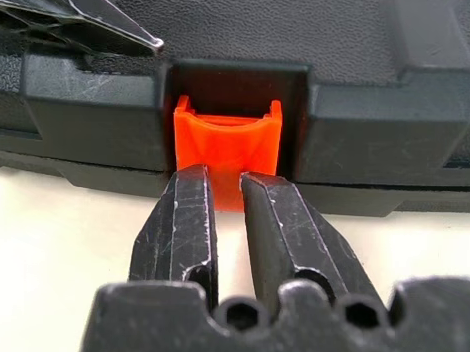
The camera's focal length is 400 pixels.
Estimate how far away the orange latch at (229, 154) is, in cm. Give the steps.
Actual size ≈ 2.7 cm
Edge pixels: (175, 152), (279, 156)
Size in the image = √((279 − 175)² + (156 − 152)²) = 104 px
Depth = focal length × actual size ÷ size in the image = 400 × 2.7 ÷ 104 = 10.4 cm
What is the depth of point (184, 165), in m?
0.106
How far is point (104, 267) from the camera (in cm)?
13.4
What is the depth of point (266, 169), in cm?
10.5
